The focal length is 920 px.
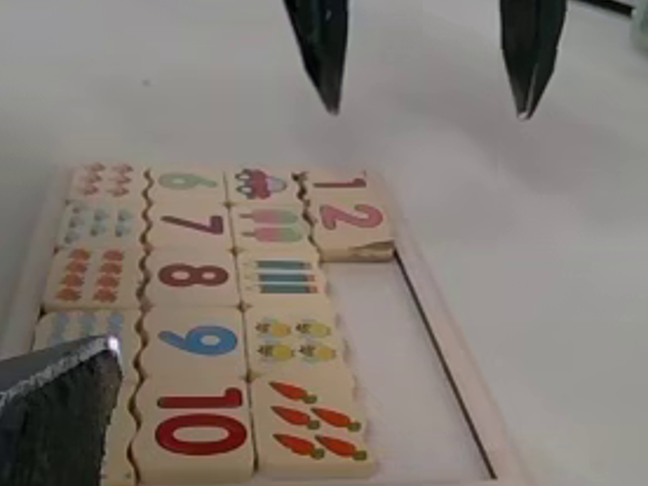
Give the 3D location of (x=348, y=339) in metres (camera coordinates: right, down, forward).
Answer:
(0.007, 0.029, 0.271)

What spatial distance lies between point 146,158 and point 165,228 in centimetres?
7.6

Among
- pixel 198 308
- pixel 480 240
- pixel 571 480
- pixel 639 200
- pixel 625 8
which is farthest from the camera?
pixel 625 8

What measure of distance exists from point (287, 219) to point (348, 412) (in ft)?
0.366

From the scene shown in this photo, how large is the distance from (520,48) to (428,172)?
63mm

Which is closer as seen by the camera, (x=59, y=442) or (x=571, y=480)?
(x=59, y=442)

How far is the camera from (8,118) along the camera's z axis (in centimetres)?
41.1

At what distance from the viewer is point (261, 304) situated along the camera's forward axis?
27.8 centimetres

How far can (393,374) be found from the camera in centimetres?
25.8

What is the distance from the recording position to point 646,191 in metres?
0.399

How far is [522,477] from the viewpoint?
22.6cm

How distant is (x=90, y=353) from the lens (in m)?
0.097

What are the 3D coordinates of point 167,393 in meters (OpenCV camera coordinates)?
(-0.040, 0.039, 0.235)

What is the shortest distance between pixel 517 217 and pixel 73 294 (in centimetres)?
17.7

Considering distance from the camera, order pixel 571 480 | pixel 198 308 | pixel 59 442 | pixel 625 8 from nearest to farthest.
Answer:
pixel 59 442 → pixel 571 480 → pixel 198 308 → pixel 625 8

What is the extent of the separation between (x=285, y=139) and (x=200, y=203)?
0.088 m

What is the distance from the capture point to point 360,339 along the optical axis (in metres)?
0.272

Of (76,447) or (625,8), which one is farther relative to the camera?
(625,8)

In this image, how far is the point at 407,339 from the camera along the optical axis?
10.86 inches

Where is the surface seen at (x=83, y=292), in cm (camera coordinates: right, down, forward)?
(-7.2, 1.5, 27.7)

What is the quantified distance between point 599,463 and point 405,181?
17.6cm

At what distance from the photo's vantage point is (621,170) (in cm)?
41.7

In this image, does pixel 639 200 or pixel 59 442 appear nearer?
pixel 59 442
